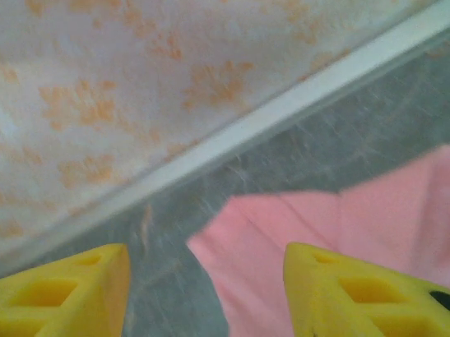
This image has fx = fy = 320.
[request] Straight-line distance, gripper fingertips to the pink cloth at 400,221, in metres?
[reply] approx. 0.14m
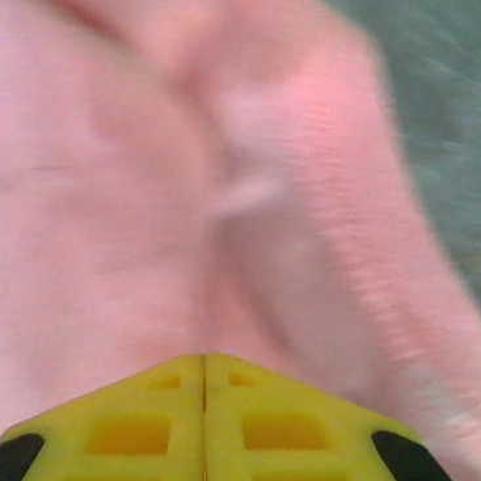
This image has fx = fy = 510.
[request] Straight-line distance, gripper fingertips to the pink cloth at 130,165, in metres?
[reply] approx. 0.05m
